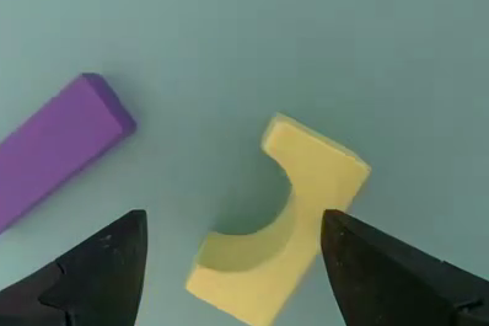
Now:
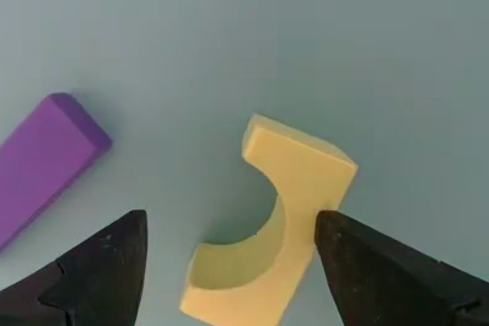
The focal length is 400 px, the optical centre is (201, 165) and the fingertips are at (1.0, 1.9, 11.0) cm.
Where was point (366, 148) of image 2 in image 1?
[377, 148]
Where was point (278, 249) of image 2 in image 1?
[286, 239]
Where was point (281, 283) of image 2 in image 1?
[286, 271]
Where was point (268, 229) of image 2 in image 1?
[278, 222]
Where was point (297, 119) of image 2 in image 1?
[314, 120]
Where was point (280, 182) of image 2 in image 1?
[295, 176]
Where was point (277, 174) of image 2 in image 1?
[293, 169]
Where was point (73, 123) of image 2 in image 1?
[102, 102]
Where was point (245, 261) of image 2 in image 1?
[252, 247]
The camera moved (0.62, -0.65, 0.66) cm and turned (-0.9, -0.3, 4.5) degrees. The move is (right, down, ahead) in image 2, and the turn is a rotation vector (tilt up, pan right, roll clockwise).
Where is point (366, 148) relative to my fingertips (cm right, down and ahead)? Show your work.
Match in image 1: (377, 148)
Lens distortion: small
With the camera's turn undone = (377, 148) rotated by (0.9, 0.3, -4.5) degrees = (378, 128)
Parallax in y = 128 - 148 = -20 px
Pixels from centre = 128 - 165 = -37 px
Depth = (focal length * move down - pixels from centre * move ahead) / parallax = (400 * (-0.65) - (-37) * 0.66) / (-20) = (-260 - (-24.42)) / (-20) = -235.58 / (-20) = 11.8 cm
Right of the camera = (x - centre x) * depth / focal length = (366 - 201) * 11.8 / 400 = 4.9 cm
Down from the camera = (y - centre y) * depth / focal length = (148 - 165) * 11.8 / 400 = -0.5 cm
Offset = (right, down, depth) - fingertips = (4.9, -0.5, 11.8) - (1.0, 1.9, 11.0) = (3.9, -2.4, 0.8) cm
Between the fingers? no
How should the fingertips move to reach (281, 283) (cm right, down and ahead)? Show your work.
Match in image 1: (286, 271)
Lens distortion: small
With the camera's turn undone = (286, 271) rotated by (0.9, 0.3, -4.5) degrees = (296, 257)
Parallax in y = 257 - 283 = -26 px
Pixels from centre = 257 - 165 = 92 px
Depth = (focal length * move down - pixels from centre * move ahead) / parallax = (400 * (-0.65) - 92 * 0.66) / (-26) = (-260 - 60.72) / (-26) = -320.72 / (-26) = 12.3 cm
Right of the camera = (x - centre x) * depth / focal length = (281 - 201) * 12.3 / 400 = 2.5 cm
Down from the camera = (y - centre y) * depth / focal length = (283 - 165) * 12.3 / 400 = 3.6 cm
Offset = (right, down, depth) - fingertips = (2.5, 3.6, 12.3) - (1.0, 1.9, 11.0) = (1.5, 1.7, 1.3) cm
Between the fingers? no
